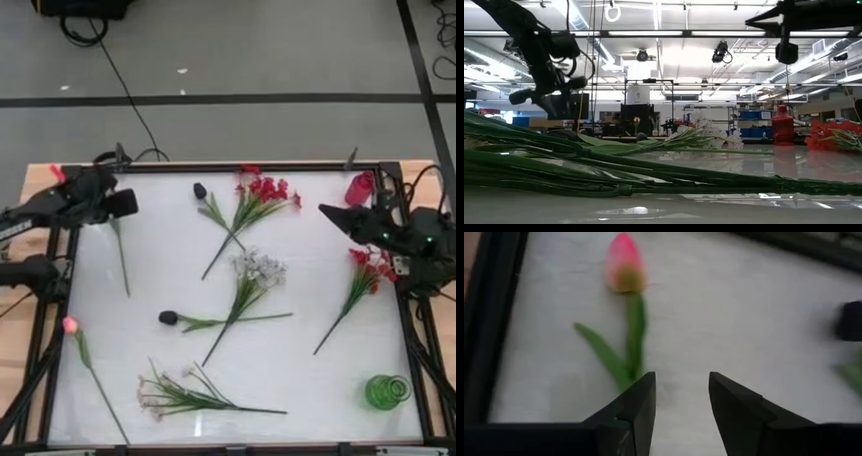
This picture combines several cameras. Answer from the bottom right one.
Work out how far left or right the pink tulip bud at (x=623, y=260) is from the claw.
1.7 inches left.

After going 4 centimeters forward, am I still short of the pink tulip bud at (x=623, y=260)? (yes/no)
Yes.

